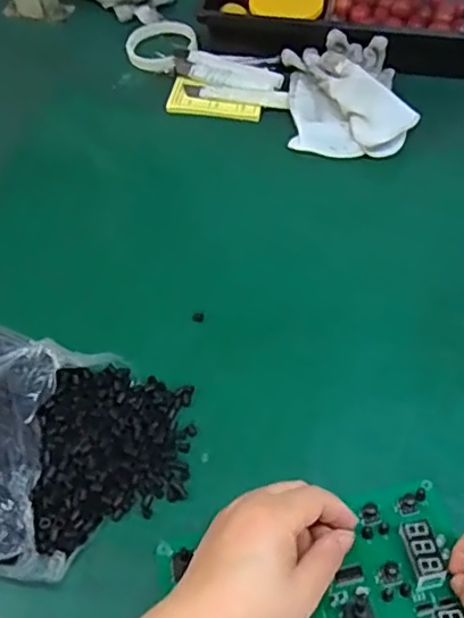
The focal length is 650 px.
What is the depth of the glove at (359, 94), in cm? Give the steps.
Edge pixels: (290, 113), (419, 114)
Actual span ≈ 14.4 cm
Span in the image = √((419 − 290)² + (114 − 113)²) = 129 px
Distance from the camera = focal length × actual span ÷ span in the image = 650 × 14.4 ÷ 129 = 72.6 cm
